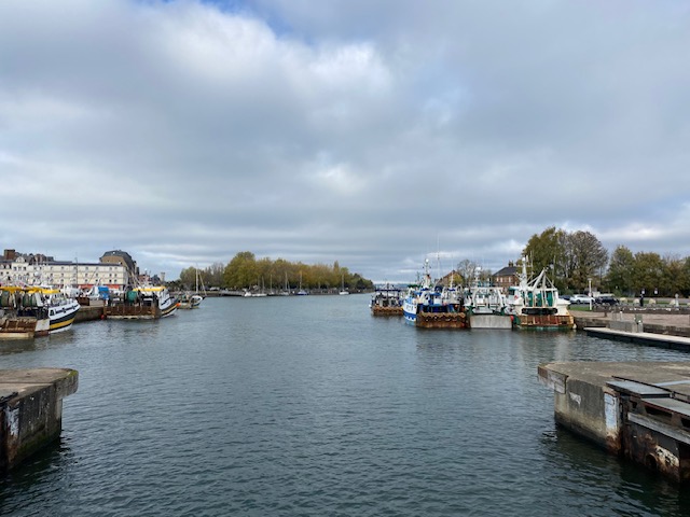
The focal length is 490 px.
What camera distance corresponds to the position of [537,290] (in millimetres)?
70750

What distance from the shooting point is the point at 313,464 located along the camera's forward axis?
16016 millimetres

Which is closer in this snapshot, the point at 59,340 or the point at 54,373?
the point at 54,373

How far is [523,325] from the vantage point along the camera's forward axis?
2613 inches

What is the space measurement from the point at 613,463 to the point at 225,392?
1858 cm

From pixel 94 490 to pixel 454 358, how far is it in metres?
30.3

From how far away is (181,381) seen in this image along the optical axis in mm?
29359

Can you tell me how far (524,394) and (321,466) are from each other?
14085 millimetres

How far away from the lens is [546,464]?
15.7 meters

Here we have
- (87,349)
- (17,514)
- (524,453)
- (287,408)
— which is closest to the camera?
(17,514)

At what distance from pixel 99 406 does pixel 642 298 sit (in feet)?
267

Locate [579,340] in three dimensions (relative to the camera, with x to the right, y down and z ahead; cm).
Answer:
(2517, 885, 5222)

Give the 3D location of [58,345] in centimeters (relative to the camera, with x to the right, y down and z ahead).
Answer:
(-2848, 864, 4841)

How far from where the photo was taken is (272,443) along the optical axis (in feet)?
59.4

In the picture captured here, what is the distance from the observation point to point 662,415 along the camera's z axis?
13695mm

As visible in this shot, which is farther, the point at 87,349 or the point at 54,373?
the point at 87,349

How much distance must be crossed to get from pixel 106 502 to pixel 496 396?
18572mm

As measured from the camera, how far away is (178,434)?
62.5 ft

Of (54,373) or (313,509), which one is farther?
(54,373)

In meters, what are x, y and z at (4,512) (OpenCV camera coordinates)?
(-8.69, 6.48, 12.42)

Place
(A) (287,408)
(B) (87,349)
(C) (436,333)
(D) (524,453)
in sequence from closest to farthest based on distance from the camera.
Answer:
(D) (524,453), (A) (287,408), (B) (87,349), (C) (436,333)

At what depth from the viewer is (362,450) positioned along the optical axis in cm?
1723

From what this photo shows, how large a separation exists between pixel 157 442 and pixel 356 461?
759 centimetres
